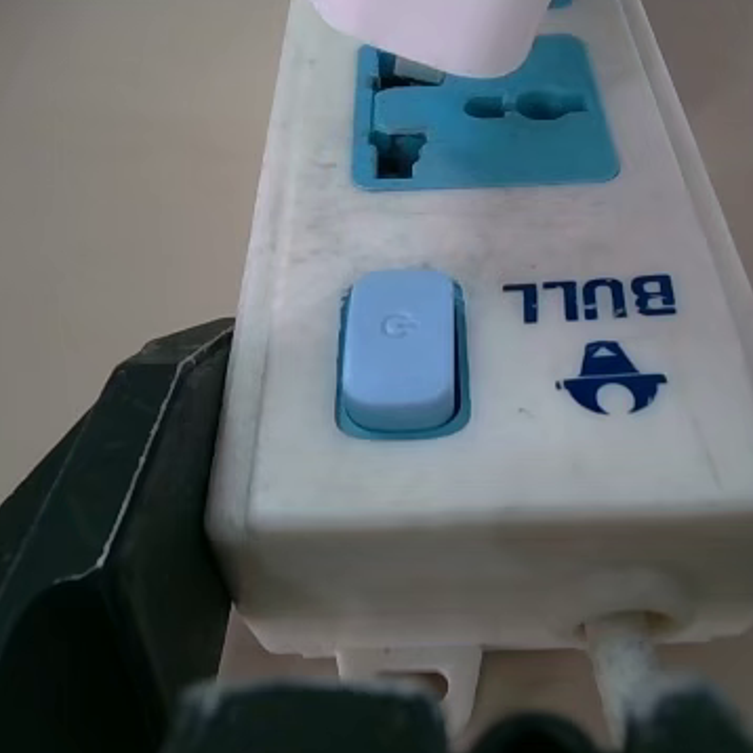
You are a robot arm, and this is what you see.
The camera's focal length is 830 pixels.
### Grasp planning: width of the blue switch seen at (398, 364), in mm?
Just about 11 millimeters.

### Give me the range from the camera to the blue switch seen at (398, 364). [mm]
I'd estimate 79 millimeters.

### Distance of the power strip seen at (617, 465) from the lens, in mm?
That's 75 millimeters.

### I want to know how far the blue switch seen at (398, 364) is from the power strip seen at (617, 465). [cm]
Roughly 2.2 centimeters.

